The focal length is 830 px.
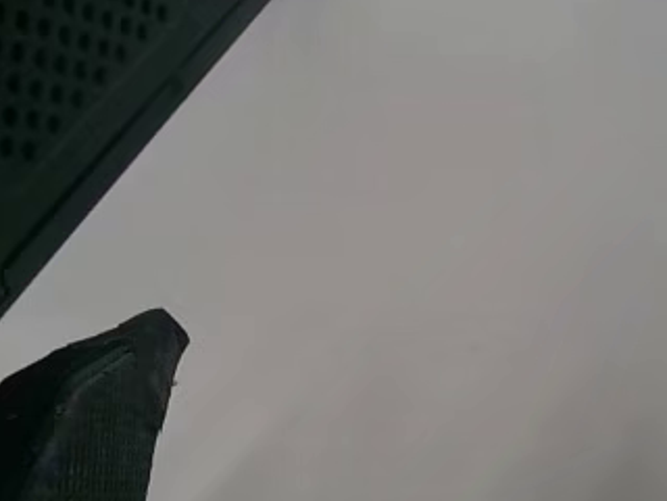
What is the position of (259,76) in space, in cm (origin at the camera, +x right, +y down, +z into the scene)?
(-2.2, -5.4, 25.8)

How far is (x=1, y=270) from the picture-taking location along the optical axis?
0.197 meters

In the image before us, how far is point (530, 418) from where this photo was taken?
16.3 cm

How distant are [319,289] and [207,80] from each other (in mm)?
92

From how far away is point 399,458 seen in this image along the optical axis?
6.48 inches

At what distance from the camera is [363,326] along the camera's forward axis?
0.189 meters

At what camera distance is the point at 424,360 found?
180 mm

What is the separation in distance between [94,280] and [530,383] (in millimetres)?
111

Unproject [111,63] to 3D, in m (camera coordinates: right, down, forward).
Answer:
(-0.056, -0.047, 0.212)

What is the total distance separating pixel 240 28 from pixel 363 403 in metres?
0.143

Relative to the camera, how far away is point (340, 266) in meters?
0.204

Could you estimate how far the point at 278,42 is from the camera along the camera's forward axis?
26.8 centimetres

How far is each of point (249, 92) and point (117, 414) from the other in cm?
18.1

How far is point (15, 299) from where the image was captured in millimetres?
204

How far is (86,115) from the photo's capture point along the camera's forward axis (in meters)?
0.208

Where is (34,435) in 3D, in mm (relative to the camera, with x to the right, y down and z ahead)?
(-25, 15, 70)
